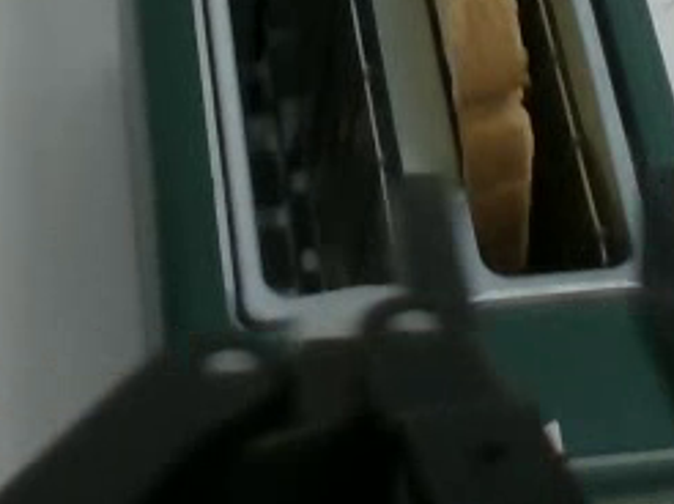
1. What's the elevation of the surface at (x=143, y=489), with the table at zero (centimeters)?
around 36.4 centimetres
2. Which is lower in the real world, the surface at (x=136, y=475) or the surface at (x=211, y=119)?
the surface at (x=211, y=119)
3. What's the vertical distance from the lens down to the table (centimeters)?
around 48.5 centimetres
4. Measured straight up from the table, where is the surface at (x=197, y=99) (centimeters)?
around 15.7 centimetres
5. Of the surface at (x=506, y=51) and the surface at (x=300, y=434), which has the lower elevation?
the surface at (x=506, y=51)
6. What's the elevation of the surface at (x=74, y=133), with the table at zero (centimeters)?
around 0.0 centimetres
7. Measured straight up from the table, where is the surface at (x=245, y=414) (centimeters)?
around 35.7 centimetres
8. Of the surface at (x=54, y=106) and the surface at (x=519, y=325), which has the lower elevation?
the surface at (x=54, y=106)
